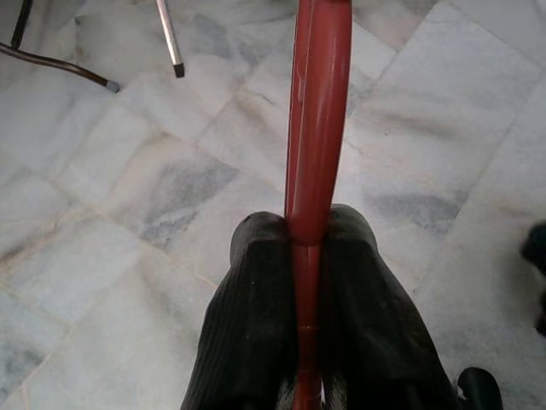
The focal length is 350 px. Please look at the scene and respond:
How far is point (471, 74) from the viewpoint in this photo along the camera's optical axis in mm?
842

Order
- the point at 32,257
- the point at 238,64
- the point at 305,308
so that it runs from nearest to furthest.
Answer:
the point at 305,308 < the point at 32,257 < the point at 238,64

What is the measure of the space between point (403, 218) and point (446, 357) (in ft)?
0.89

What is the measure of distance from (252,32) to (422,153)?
21.53 inches

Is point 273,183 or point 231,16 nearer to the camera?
point 273,183

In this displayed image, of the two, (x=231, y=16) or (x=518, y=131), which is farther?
(x=231, y=16)

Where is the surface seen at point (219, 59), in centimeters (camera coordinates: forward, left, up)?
(90.2, 15.5, 38.4)

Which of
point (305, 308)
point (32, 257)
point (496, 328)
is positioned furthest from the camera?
point (32, 257)

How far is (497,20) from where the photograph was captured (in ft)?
2.93

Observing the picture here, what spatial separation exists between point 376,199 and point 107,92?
732 mm

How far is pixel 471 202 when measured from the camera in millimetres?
723

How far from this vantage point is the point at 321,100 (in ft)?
0.22

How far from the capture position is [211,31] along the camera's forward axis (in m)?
0.94

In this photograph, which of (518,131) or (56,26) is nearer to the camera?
(518,131)

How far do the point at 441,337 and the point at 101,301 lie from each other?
670mm

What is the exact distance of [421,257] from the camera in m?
0.69

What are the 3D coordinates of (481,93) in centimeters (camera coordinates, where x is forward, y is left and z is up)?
(82.2, -48.6, 26.8)

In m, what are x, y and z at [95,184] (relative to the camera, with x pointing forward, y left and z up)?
(0.806, 0.432, 0.051)

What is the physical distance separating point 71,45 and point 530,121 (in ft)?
3.93

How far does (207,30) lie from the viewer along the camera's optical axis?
0.94m

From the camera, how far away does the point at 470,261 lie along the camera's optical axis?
0.68 m

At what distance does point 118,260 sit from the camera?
732mm

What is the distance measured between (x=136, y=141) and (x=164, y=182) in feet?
0.46
